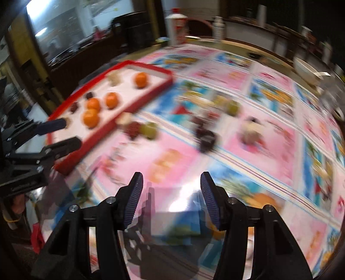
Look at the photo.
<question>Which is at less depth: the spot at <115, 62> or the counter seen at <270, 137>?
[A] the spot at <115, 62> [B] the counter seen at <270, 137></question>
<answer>B</answer>
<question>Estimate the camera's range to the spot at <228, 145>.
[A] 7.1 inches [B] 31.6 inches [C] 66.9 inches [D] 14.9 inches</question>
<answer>A</answer>
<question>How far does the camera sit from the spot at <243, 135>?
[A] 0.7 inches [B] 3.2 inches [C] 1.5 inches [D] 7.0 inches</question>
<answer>D</answer>
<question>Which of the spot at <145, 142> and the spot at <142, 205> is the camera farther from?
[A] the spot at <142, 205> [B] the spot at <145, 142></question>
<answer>B</answer>
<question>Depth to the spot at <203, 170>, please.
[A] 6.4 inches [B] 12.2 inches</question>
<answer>A</answer>
